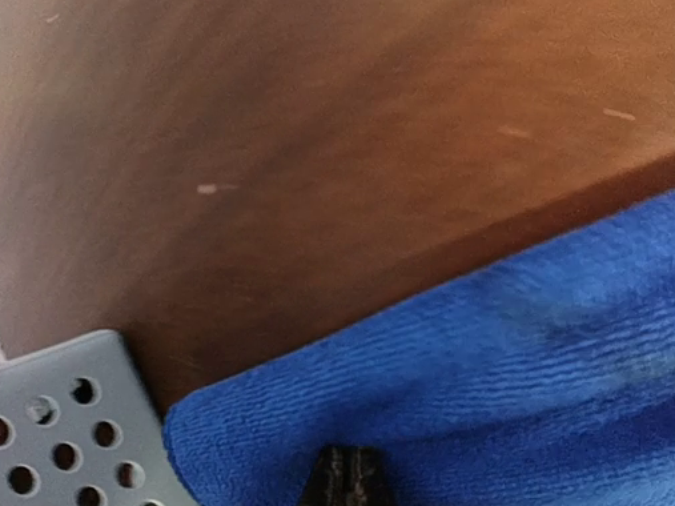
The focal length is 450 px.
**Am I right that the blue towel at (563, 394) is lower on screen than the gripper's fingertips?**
no

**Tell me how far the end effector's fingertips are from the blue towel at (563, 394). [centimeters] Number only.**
5.3

